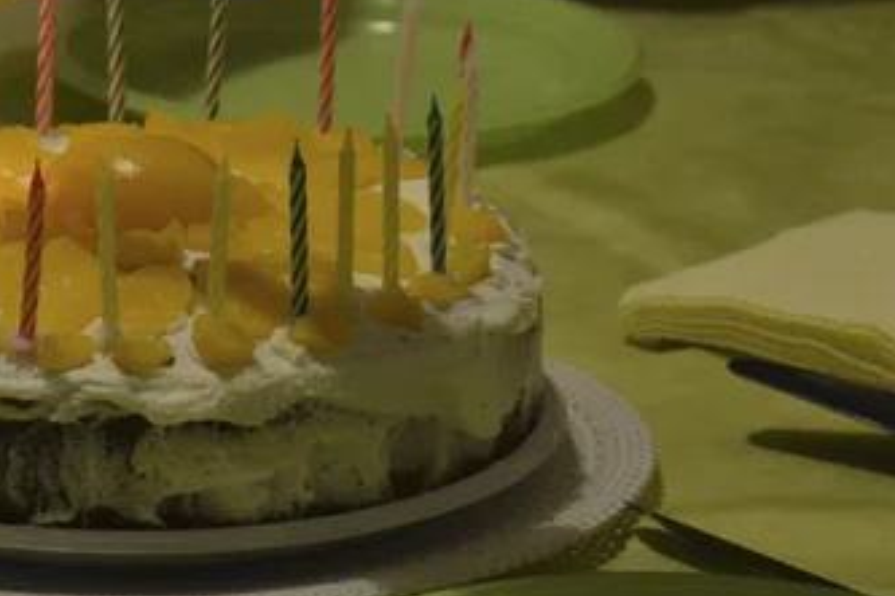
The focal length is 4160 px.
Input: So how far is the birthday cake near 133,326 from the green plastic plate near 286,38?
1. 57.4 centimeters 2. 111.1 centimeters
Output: 1
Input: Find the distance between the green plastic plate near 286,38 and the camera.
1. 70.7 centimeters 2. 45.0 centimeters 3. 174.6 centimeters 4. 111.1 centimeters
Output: 3
